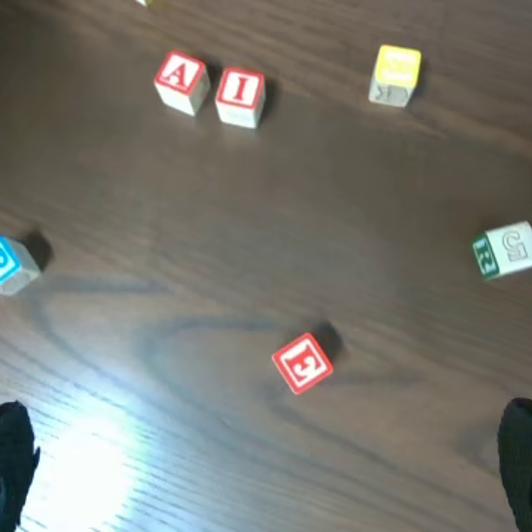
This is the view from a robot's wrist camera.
The scene depth at the white cube @ (241, 90) is 35.0 centimeters.
The estimated width of the white cube @ (241, 90) is 3.4 centimeters.
